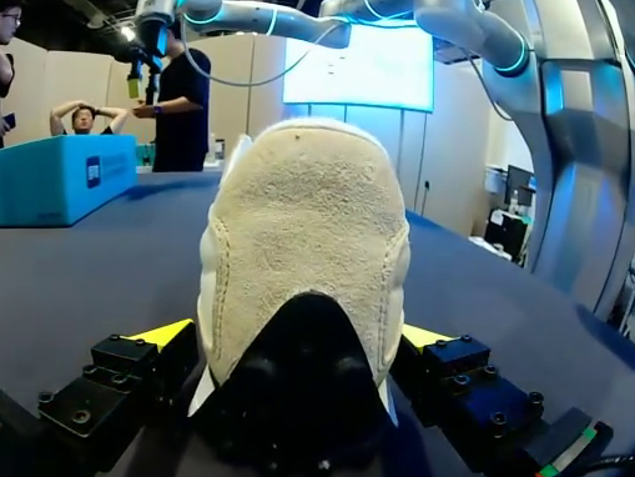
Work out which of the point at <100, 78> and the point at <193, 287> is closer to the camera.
The point at <193, 287>
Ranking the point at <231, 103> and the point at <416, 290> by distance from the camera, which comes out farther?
The point at <231, 103>
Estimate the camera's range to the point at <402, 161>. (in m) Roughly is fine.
Approx. 2.3 metres
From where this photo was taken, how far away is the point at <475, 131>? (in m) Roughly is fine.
Approx. 2.3 metres
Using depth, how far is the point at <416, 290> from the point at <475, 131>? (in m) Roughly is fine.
Approx. 2.8 metres
